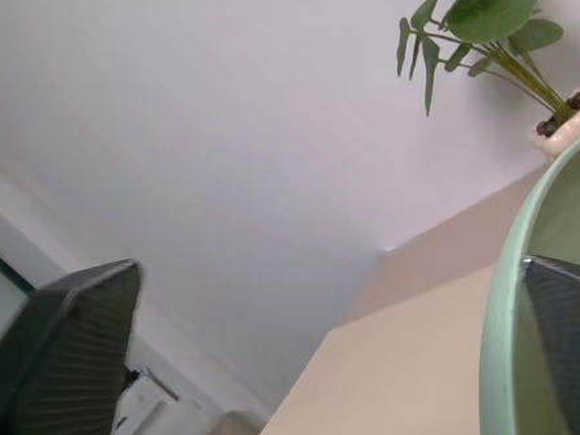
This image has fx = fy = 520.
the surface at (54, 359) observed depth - 2.6 in
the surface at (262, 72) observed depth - 35.4 in
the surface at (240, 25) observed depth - 34.1 in
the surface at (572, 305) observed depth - 3.4 in
